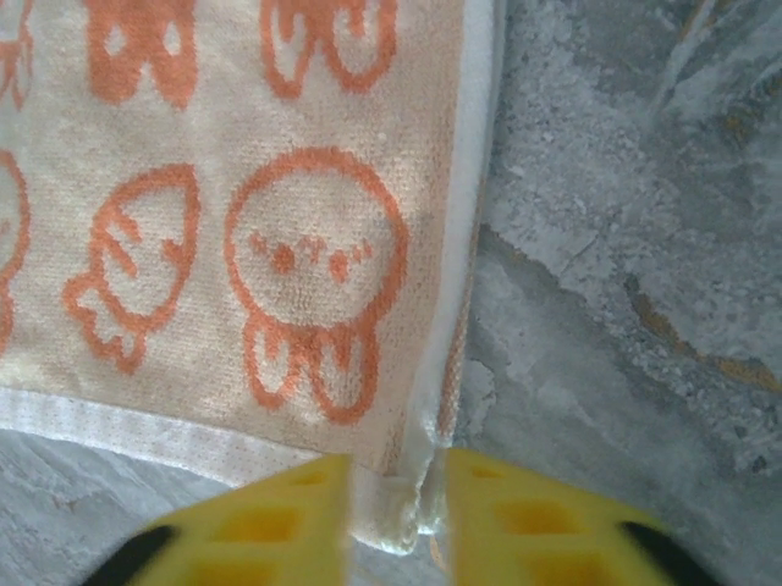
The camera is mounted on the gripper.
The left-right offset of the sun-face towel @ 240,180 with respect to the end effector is four centimetres left.
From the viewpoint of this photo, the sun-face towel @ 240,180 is twelve centimetres away.
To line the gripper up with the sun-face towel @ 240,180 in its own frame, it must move five centimetres up.
